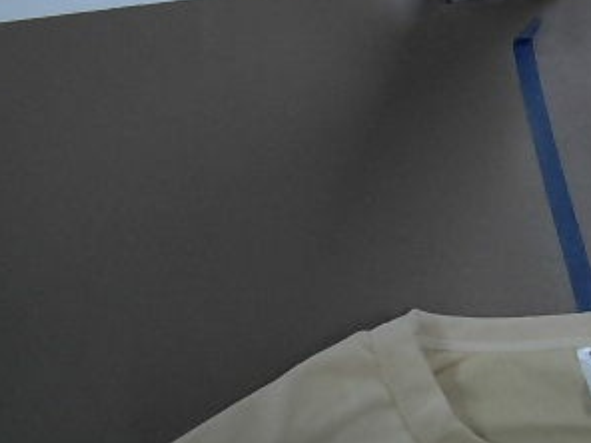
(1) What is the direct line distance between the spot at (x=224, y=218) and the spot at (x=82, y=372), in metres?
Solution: ~0.093 metres
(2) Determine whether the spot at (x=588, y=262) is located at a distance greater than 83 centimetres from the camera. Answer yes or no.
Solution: No
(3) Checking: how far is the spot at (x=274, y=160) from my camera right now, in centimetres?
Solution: ~44.2 centimetres
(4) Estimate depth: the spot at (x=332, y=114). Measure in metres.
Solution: ~0.453 metres
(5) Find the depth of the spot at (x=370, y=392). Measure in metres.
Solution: ~0.372 metres
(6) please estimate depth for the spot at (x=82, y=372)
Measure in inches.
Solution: ~15.5 inches
